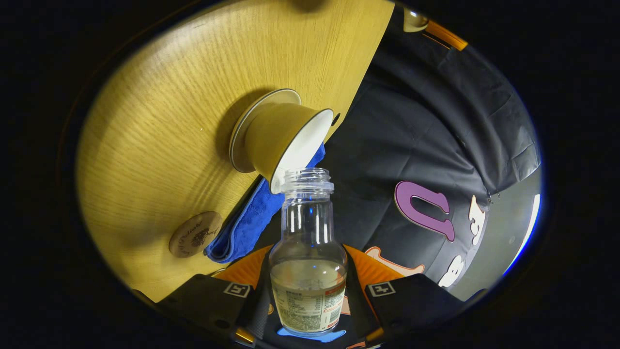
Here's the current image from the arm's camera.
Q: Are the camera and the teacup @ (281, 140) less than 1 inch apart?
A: no
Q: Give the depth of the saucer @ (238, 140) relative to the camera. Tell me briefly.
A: Close to 3.4 inches.
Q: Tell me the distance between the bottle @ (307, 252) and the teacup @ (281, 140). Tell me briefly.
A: Approximately 3.1 inches.
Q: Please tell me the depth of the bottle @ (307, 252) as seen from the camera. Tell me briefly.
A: Depth: 3.5 inches.
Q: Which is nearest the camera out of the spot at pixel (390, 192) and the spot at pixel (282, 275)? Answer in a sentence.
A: I'd say the spot at pixel (282, 275).
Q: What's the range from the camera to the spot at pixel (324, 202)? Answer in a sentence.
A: Its depth is about 3.9 inches.
